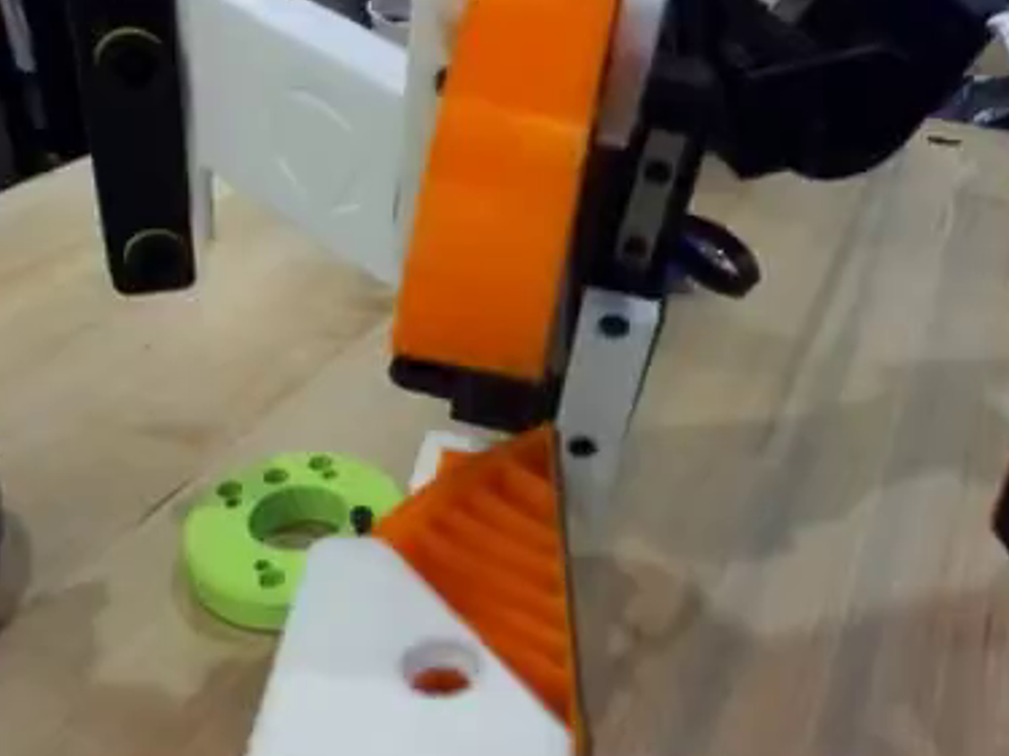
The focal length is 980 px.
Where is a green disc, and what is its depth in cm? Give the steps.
Location: (305, 499)
Endpoints: (203, 604), (343, 455)
Apparent size = √((343 - 203)² + (604 - 455)²) = 204 px
Actual size ≈ 8.6 cm
Distance from the camera = focal length × actual size / apparent size = 980 × 8.6 / 204 = 41.3 cm
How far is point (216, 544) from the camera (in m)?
0.38
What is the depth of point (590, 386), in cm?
23.7
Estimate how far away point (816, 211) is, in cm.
71.6
